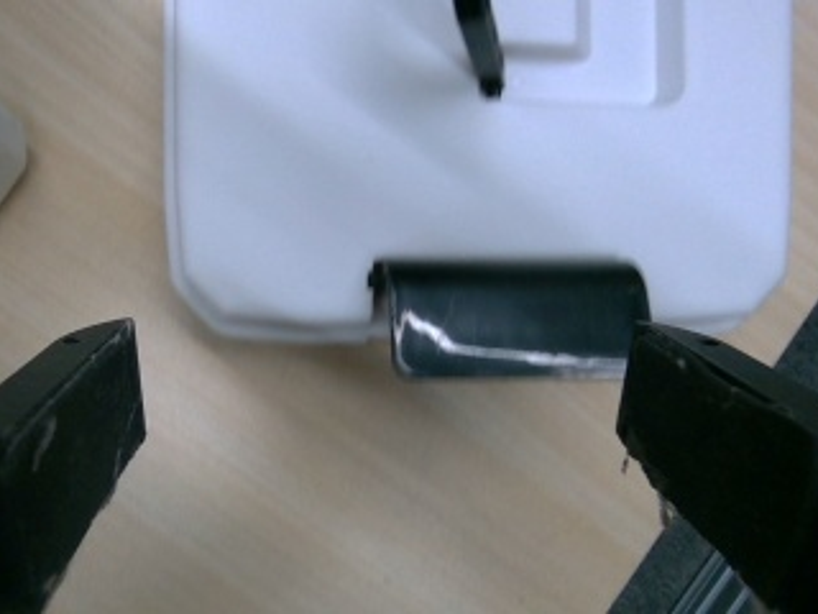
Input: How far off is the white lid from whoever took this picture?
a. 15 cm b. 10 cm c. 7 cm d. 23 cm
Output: a.
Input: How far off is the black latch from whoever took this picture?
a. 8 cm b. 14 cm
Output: b.
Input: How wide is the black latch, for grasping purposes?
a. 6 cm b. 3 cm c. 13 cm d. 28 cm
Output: b.
